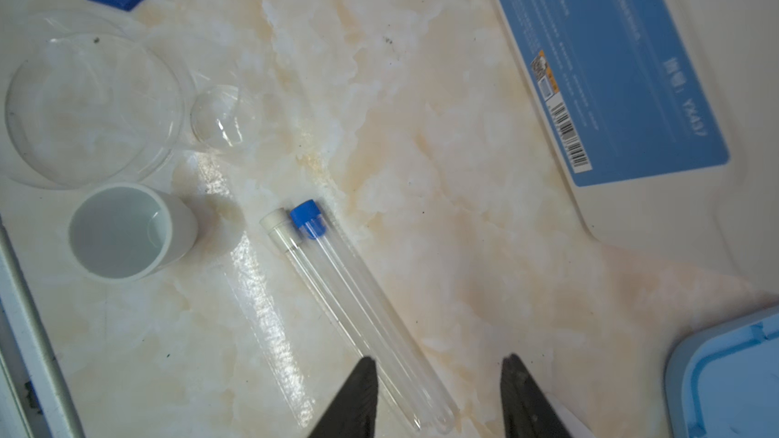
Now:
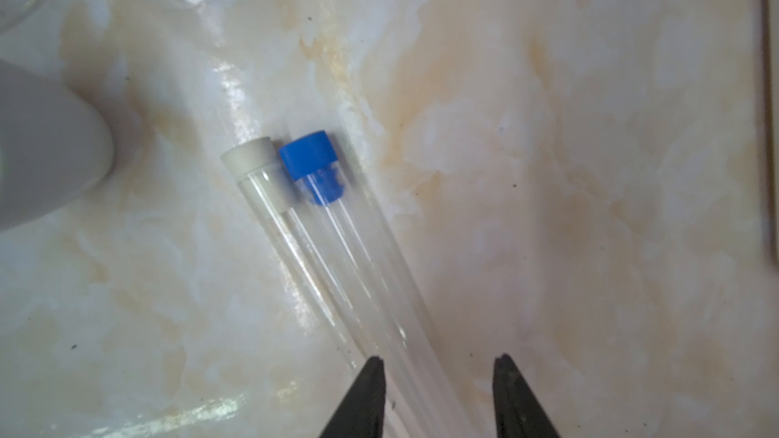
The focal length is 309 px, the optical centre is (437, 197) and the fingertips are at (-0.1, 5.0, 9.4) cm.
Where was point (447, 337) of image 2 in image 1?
[400, 311]
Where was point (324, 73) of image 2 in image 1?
[309, 171]
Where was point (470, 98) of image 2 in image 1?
[389, 170]
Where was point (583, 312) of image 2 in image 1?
[481, 282]
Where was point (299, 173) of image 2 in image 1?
[301, 222]
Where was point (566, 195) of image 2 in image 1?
[454, 212]
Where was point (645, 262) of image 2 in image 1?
[512, 244]
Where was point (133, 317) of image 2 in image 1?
[205, 330]
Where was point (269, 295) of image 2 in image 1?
[287, 302]
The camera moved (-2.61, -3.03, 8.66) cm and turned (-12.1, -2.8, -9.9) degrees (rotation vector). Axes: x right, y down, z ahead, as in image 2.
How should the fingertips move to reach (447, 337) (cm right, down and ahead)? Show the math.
Match in image 1: (400, 311)
Lens distortion: small
Without the rotation = (400, 311) rotated by (12.1, 2.8, 9.9) degrees = (404, 235)
Parallax in y = 235 − 337 = -102 px
Pixels from centre = 235 − 197 = 38 px
Depth = (focal length × move down − pixels from centre × move ahead) / parallax = (309 × (-3.03) − 38 × 8.66) / (-102) = (-936.27 − 329.08) / (-102) = -1265.35 / (-102) = 12.4 cm
Right of the camera ≈ 0.4 cm
Down from the camera ≈ 5.2 cm
Offset = (right, down, depth) − fingertips = (0.4, 5.2, 12.4) − (-0.1, 5.0, 9.4) = (0.5, 0.2, 3.0) cm
Would the fingertips close on that exact spot? no
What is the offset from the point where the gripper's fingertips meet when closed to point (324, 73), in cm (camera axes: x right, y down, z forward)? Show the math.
Match in image 1: (309, 171)
Lens distortion: small, but non-square pixels can throw off triangulation
Estimated depth ≈ 10.2 cm
Right of the camera ≈ -3.7 cm
Down from the camera ≈ -3.8 cm
Offset = (right, down, depth) − fingertips = (-3.7, -3.8, 10.2) − (-0.1, 5.0, 9.4) = (-3.6, -8.8, 0.8) cm
Would the fingertips close on that exact spot? no
